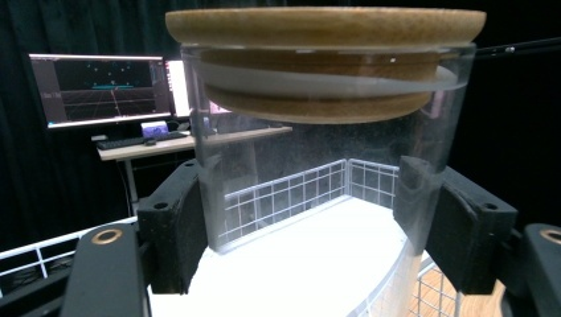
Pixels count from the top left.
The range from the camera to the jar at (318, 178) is 2.3 in.
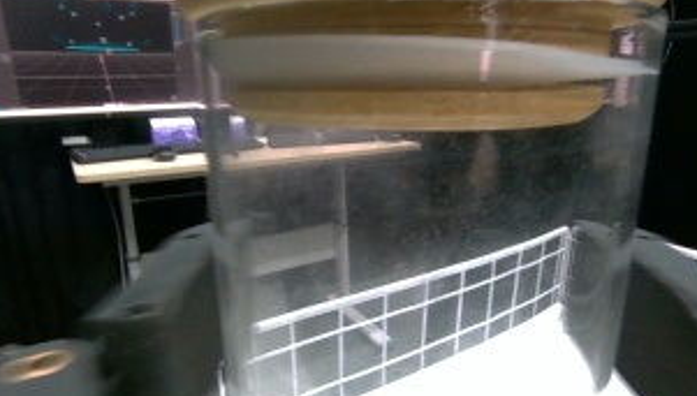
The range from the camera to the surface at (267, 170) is 2.4 in.
